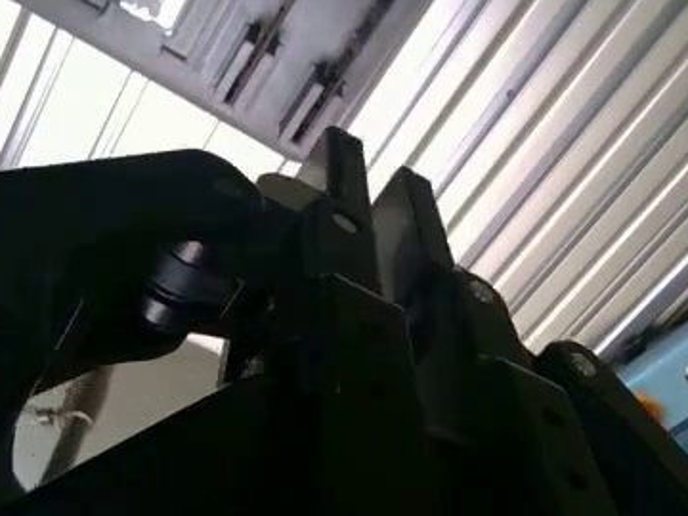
depth reading for point (549, 442) = 3.4 inches.
point-to-point distance point (327, 455)–point (687, 457) = 2.3 inches.
camera-to-point (190, 503) distance = 2.7 inches.
